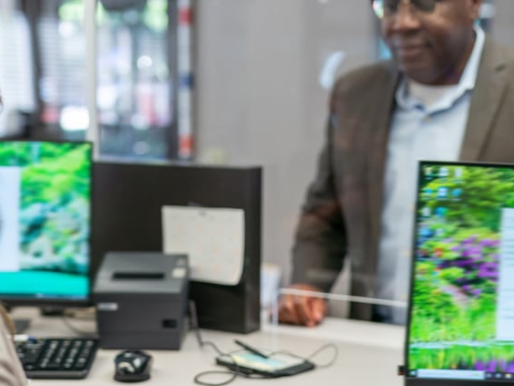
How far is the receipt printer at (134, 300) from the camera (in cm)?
193.1
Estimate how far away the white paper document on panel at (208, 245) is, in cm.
205.3
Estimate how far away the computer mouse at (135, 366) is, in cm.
171.1
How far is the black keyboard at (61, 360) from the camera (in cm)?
178.1
